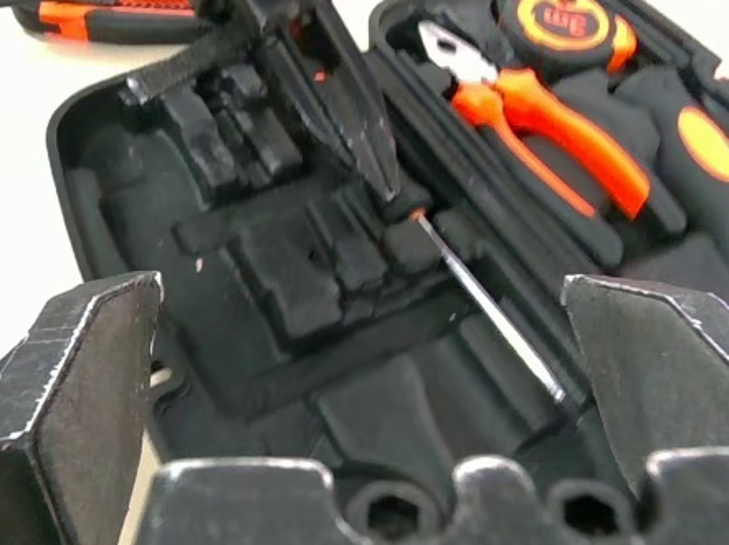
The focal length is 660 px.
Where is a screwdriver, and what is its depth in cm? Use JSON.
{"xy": [455, 265], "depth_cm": 23.9}
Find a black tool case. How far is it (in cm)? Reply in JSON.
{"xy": [319, 336], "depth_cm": 22.4}
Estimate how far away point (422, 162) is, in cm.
26.4
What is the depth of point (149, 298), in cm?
9.8
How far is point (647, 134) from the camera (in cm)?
27.2
